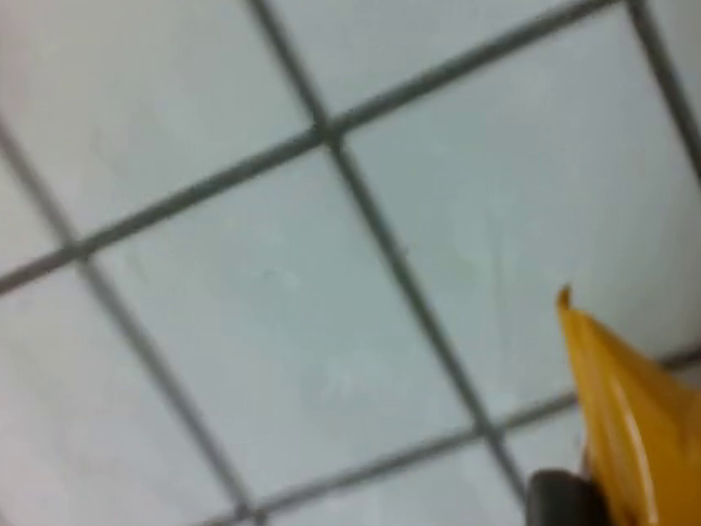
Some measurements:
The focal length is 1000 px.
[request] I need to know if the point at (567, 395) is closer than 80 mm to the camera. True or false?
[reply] false
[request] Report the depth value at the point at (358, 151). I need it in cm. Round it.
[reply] Looks like 13 cm.
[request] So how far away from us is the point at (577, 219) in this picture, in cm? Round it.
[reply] Somewhere near 13 cm.
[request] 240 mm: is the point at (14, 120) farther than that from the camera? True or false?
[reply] false
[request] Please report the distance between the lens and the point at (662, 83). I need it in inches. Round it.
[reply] It's roughly 5 in from the lens.
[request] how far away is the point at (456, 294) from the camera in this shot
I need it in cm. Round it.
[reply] I'd estimate 14 cm.
